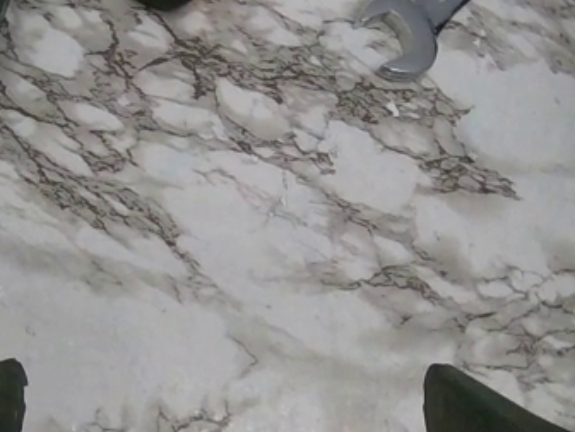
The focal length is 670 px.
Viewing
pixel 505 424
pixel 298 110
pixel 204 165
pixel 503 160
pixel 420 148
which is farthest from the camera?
pixel 503 160

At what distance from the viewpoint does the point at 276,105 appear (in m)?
0.330

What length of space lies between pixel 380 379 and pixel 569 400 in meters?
0.122

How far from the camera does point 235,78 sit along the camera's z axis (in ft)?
1.063

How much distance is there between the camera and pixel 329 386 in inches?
11.62

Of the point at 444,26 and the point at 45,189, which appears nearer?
the point at 45,189

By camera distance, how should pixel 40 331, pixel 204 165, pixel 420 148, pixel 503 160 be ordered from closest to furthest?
pixel 40 331 → pixel 204 165 → pixel 420 148 → pixel 503 160

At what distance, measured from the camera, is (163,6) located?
311mm

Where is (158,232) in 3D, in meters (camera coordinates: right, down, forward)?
(-0.054, 0.007, 0.281)

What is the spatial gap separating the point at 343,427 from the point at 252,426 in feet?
0.145

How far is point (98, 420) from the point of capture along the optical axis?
245 millimetres

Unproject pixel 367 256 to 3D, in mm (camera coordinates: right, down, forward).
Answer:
(38, 20, 327)

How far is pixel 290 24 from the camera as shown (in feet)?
1.149

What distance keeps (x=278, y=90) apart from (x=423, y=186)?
9.1 centimetres

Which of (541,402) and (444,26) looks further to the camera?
(444,26)

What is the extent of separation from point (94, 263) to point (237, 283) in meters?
0.062

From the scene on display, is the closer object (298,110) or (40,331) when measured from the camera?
(40,331)

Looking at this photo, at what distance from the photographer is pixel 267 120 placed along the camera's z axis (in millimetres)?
325

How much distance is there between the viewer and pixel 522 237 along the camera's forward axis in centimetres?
38.1

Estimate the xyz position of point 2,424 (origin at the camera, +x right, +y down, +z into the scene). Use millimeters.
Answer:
(-58, 42, 129)

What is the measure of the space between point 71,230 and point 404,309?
6.37 inches

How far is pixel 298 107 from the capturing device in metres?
0.336

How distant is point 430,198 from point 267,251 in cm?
10.3
